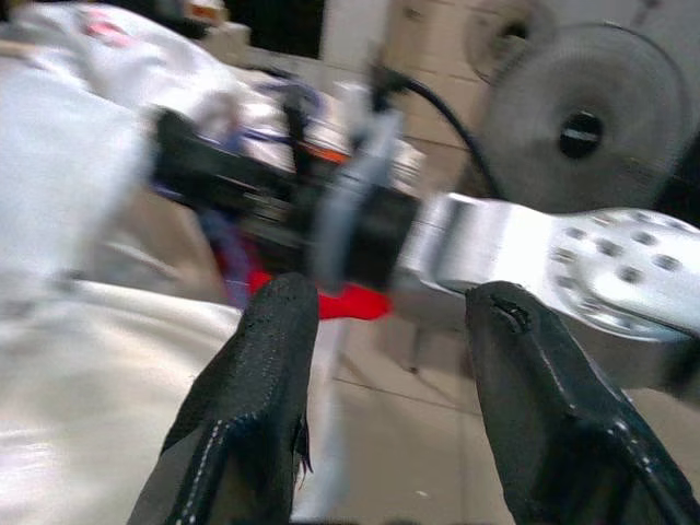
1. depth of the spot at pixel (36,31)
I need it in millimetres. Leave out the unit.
393
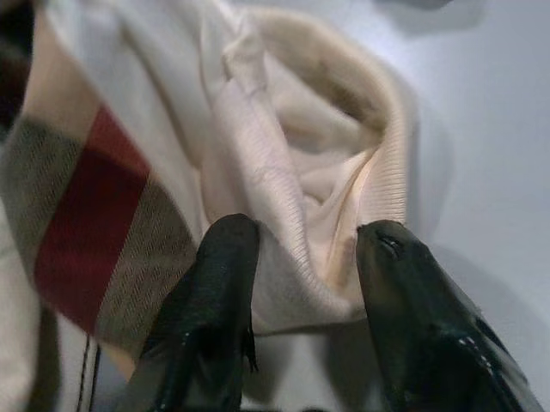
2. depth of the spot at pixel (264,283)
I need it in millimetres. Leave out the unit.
103
